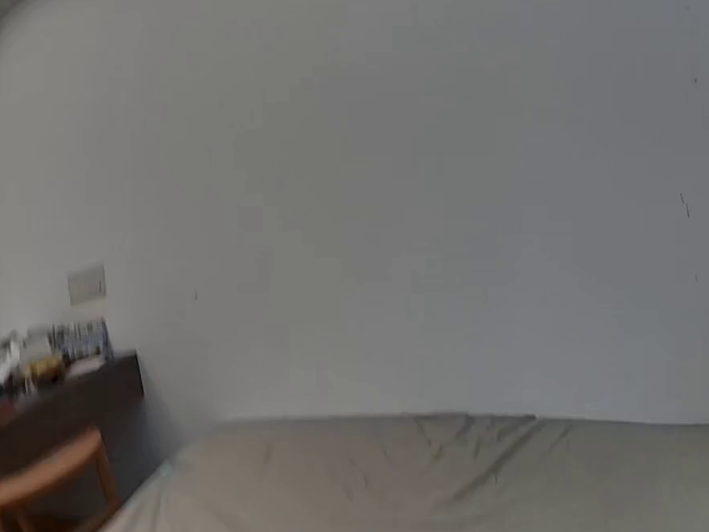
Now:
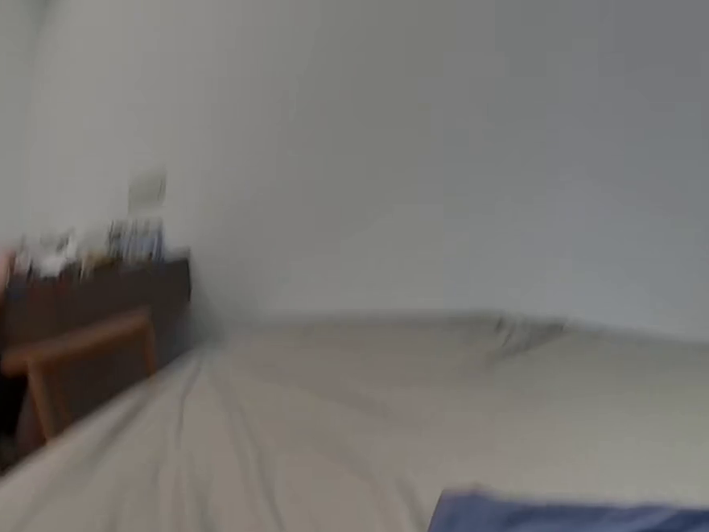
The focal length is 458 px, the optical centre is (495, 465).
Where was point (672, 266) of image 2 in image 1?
[647, 349]
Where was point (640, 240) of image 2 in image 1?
[614, 325]
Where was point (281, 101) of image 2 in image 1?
[219, 182]
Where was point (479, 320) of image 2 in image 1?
[445, 420]
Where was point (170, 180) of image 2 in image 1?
[108, 272]
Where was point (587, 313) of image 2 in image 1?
[559, 406]
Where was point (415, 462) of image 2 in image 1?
out of view
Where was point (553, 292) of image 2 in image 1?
[522, 387]
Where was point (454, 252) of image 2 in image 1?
[415, 350]
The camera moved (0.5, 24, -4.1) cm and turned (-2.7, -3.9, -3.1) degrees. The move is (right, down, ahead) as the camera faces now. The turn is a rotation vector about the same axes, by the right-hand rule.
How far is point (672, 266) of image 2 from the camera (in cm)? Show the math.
Match in image 1: (647, 349)
Lens distortion: too large to triangulate
Depth by eye ≈ 124.0 cm
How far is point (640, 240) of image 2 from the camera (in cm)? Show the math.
Match in image 1: (614, 325)
Lens distortion: too large to triangulate
Depth by eye ≈ 120.6 cm
